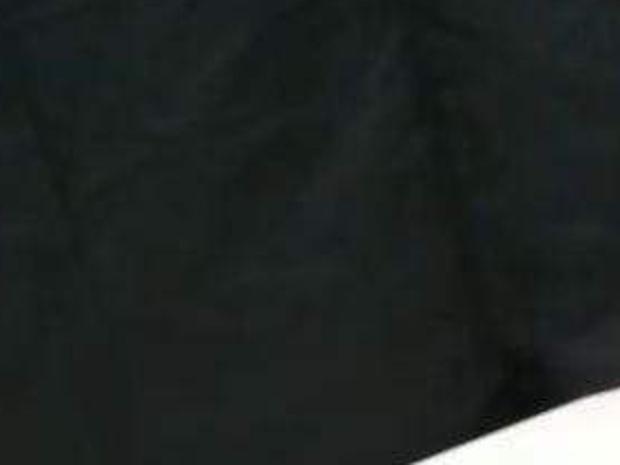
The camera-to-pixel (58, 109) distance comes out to 525 mm.
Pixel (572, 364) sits 627 mm from the camera.
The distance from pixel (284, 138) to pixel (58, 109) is 96 mm.
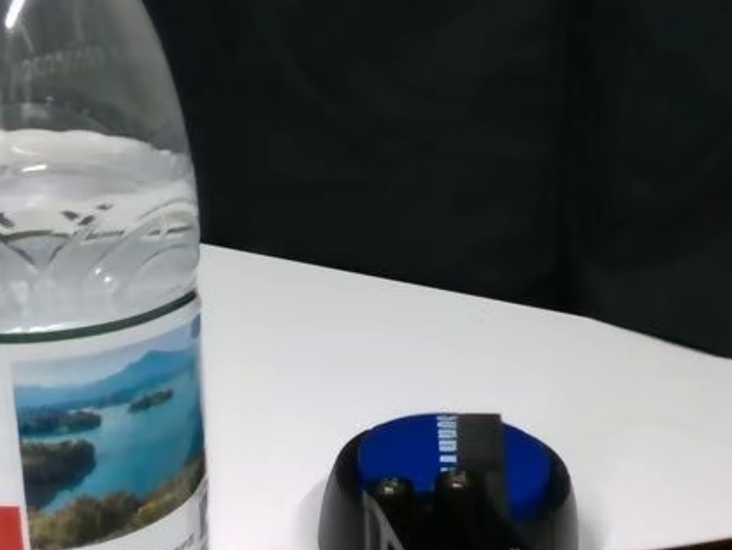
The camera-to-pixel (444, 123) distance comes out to 574 mm.
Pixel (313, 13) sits 570 mm from the camera.
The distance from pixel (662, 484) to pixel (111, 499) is 255 mm.
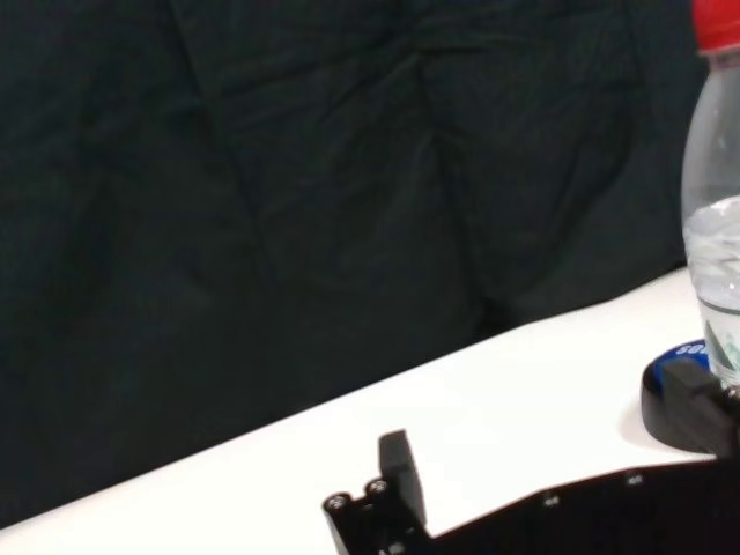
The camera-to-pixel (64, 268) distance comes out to 499 mm.
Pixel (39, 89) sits 466 mm from the camera.
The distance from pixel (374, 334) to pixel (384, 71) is 215 mm.
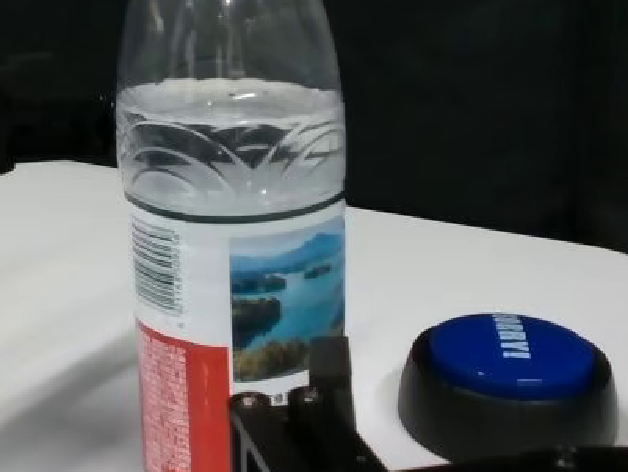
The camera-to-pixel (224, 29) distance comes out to 233 mm.
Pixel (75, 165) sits 777 mm from the camera.
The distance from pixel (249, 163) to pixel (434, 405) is 167 mm.
